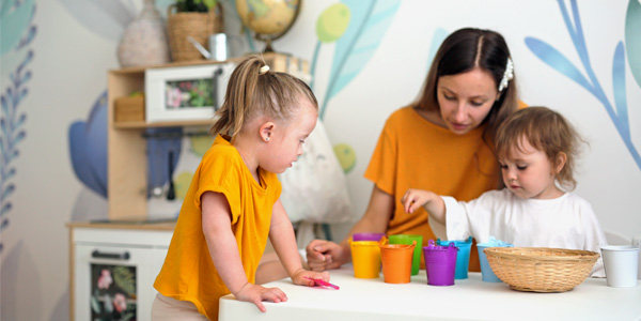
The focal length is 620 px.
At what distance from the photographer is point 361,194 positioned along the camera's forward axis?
258 cm

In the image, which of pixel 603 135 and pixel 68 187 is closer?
pixel 603 135

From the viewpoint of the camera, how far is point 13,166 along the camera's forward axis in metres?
3.50

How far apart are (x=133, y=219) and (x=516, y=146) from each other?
5.83 ft

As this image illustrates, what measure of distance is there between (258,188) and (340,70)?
1363 mm

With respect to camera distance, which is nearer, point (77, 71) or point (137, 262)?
point (137, 262)

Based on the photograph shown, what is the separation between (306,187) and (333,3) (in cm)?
81

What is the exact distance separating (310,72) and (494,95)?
3.44 feet

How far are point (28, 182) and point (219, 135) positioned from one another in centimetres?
248

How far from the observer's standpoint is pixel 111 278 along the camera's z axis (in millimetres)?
2582

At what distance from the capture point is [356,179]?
8.48ft

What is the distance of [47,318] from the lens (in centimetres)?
336

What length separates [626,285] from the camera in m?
1.30

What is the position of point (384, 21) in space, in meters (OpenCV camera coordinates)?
(0.26, -0.56, 2.53)

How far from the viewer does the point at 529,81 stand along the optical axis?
2.27 meters

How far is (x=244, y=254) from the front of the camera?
1.36m

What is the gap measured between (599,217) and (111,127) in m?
2.09

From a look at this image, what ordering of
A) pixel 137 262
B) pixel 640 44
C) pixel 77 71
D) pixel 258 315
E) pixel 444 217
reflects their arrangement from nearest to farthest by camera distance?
pixel 258 315 < pixel 444 217 < pixel 640 44 < pixel 137 262 < pixel 77 71

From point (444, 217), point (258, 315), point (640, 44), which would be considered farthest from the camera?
point (640, 44)

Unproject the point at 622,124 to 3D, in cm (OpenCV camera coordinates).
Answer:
(104, -12, 214)

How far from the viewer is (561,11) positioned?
2.23 metres

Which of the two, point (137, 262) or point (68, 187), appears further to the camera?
point (68, 187)

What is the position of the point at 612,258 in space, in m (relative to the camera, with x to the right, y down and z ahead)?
(0.61, 0.20, 1.29)
